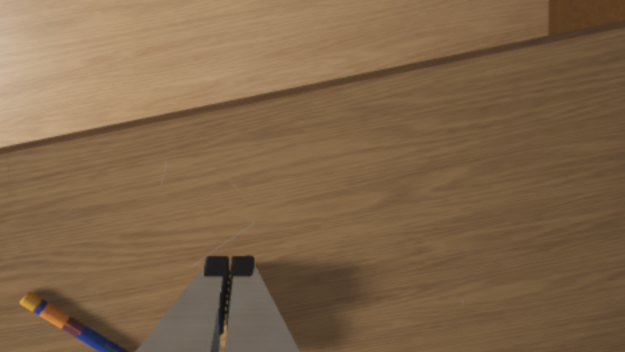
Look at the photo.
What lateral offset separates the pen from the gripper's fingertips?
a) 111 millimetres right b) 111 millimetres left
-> b)
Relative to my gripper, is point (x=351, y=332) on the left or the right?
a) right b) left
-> a)
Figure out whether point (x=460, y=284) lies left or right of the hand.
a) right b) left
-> a)
